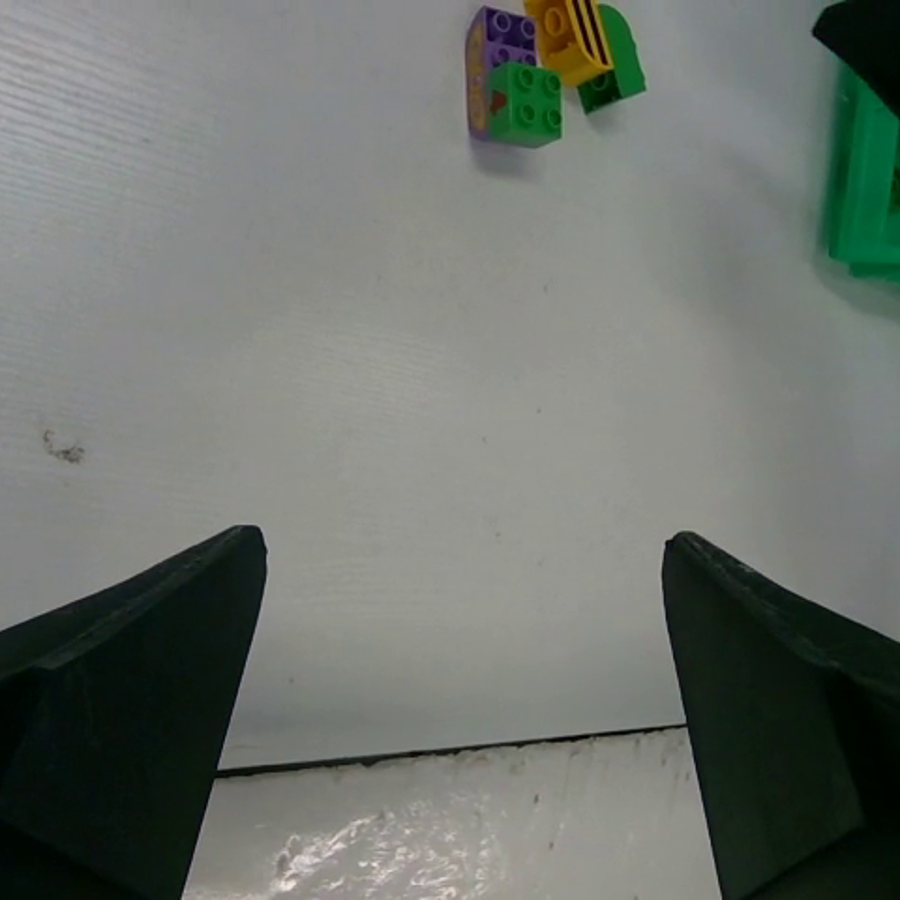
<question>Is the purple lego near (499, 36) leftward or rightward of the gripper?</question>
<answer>right</answer>
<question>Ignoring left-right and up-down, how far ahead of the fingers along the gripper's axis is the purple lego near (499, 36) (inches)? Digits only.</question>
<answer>12.0</answer>
